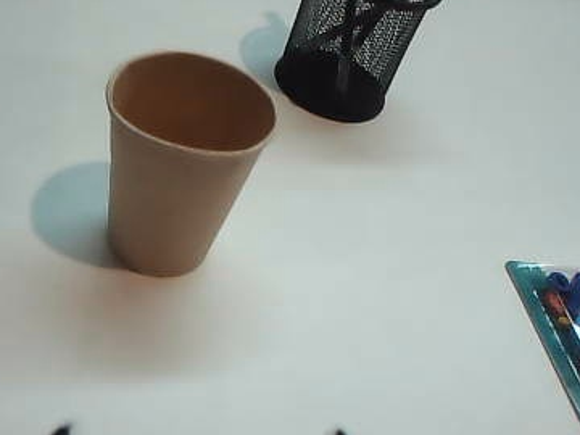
In this image, is the beige paper cup narrower than 0.043 m? Reply YES or NO.
NO

From the image, estimate how long the beige paper cup really is. Answer in meters. Digits only.
0.105

